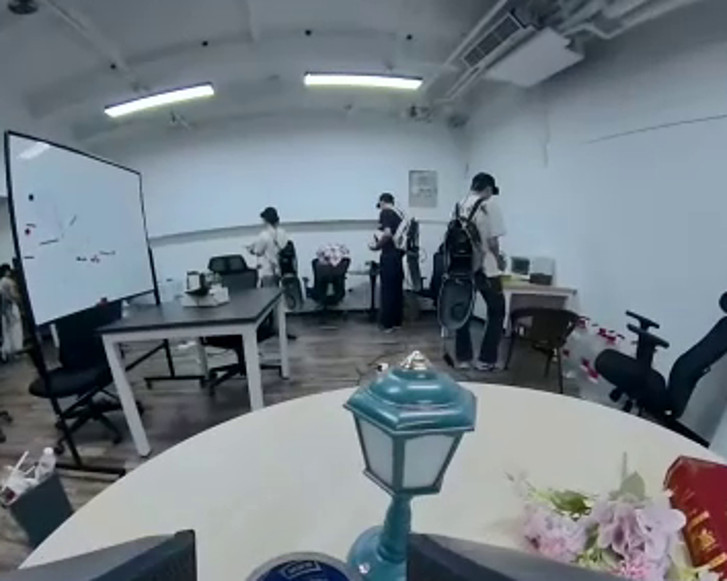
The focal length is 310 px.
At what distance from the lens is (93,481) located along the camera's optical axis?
1.015 m

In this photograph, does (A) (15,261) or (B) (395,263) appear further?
(B) (395,263)

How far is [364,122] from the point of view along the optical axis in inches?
189.44

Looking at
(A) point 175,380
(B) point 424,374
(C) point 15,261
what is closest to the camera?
(B) point 424,374

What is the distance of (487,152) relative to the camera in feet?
15.285

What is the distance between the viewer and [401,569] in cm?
18.1

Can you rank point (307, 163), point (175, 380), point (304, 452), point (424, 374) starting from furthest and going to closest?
point (307, 163) > point (175, 380) > point (304, 452) > point (424, 374)

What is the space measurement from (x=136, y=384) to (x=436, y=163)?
5135 mm

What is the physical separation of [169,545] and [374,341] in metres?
3.630

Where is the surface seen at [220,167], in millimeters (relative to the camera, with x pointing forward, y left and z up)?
(4390, 1997, 1924)

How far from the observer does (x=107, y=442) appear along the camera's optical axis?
1.360 metres

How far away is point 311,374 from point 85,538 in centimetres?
249.4

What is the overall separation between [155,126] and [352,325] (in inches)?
168.59

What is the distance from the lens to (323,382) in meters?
2.445

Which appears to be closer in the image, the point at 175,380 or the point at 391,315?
the point at 175,380

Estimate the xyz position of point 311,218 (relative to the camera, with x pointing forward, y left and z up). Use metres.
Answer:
(4.725, 0.746, 1.084)

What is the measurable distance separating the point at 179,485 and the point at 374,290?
4680 millimetres

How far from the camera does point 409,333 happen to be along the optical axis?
13.224ft

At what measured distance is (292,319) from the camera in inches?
178.70

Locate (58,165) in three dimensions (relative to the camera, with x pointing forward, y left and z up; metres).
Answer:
(1.193, 1.501, 0.795)

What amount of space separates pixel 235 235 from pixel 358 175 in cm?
202.5

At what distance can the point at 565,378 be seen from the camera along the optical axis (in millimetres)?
2675

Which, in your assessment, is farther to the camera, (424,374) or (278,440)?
(278,440)
